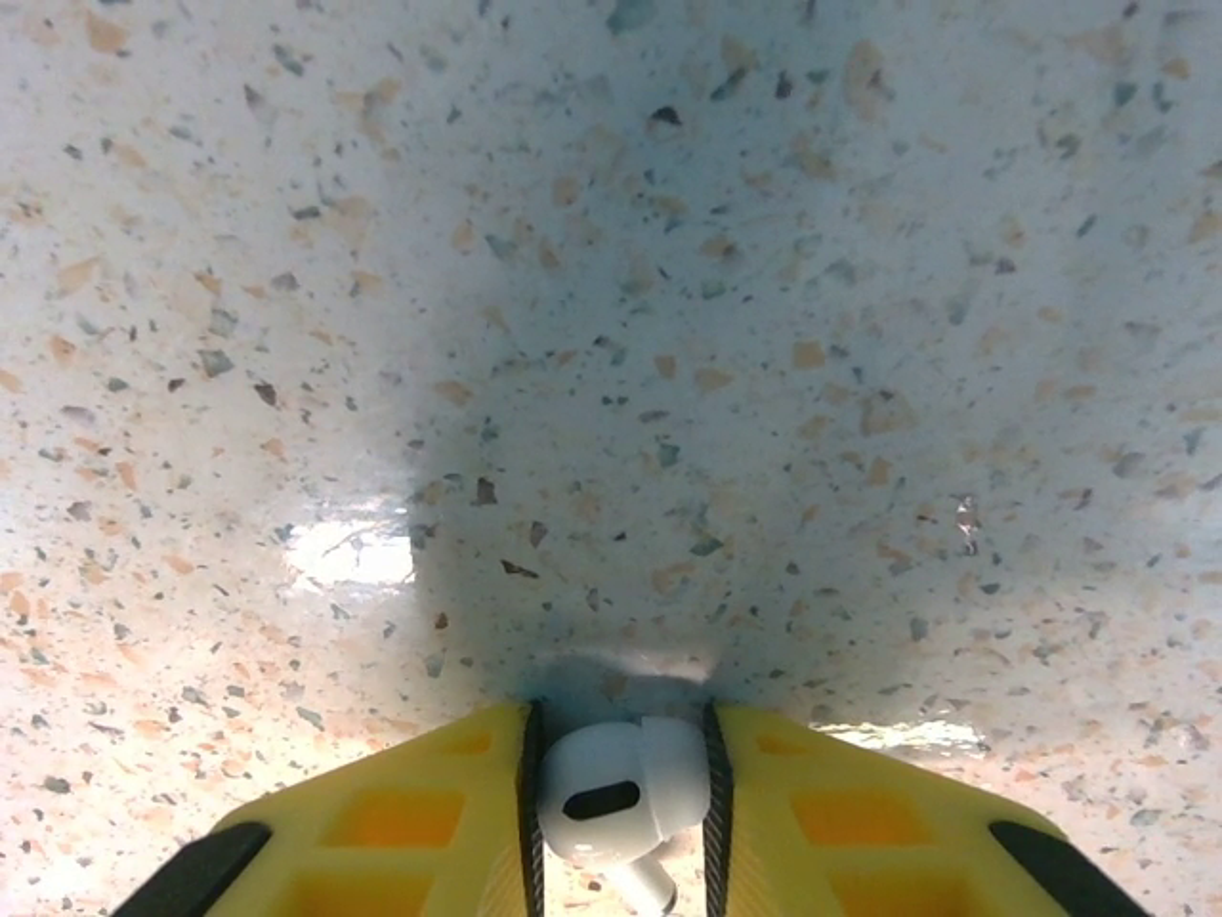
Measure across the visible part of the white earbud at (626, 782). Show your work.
True span ~ 1.8 cm
Endpoints: (595, 871), (649, 717)
Apparent span = sqrt((649 - 595)**2 + (871 - 717)**2) = 163 px
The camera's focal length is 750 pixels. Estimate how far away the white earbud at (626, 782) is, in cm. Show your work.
Depth = focal length * true span / apparent span = 750 * 1.8 / 163 = 8.3 cm
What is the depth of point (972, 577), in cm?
8.0
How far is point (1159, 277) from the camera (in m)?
0.066
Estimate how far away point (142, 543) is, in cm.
8.5
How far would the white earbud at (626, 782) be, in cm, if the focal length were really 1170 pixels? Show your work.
Depth = focal length * true span / apparent span = 1170 * 1.8 / 163 = 12.9 cm
